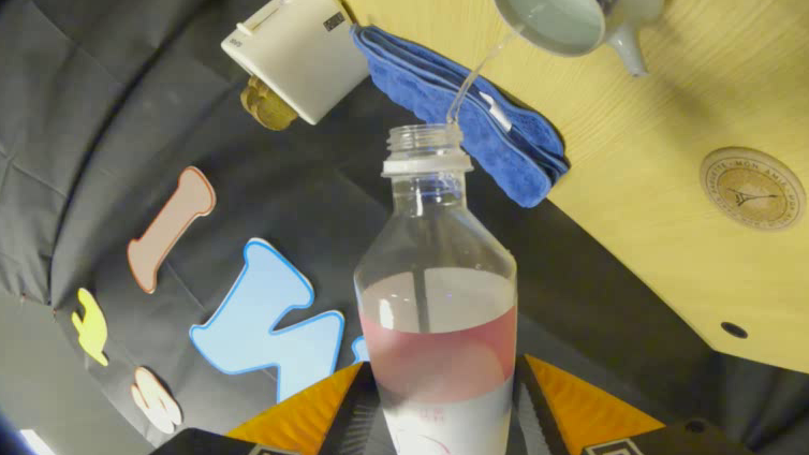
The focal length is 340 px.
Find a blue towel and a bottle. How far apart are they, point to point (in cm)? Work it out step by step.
Blue towel: pixel (513, 143), depth ≈ 41.9 cm
Bottle: pixel (437, 268), depth ≈ 10.3 cm
Gap in the image plane ≈ 15.6 cm
Depth gap = 41.9 - 10.3 = 31.6 cm
Straight-line distance = sqrt(gap in the image plane^2 + depth gap^2) = sqrt(15.6^2 + 31.6^2) = 35.2 cm
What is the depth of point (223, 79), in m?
0.528
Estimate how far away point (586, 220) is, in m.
0.473
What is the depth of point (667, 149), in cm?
25.6
